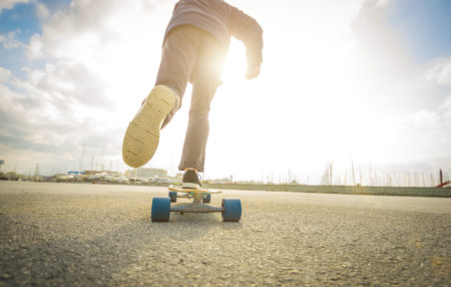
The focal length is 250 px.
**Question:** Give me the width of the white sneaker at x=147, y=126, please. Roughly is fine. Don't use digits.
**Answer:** Ten centimetres.

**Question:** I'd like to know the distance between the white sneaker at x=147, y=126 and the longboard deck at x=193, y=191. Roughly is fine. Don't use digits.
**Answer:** Twenty-seven centimetres.

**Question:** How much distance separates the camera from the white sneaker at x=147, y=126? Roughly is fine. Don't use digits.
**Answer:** Eighty centimetres.

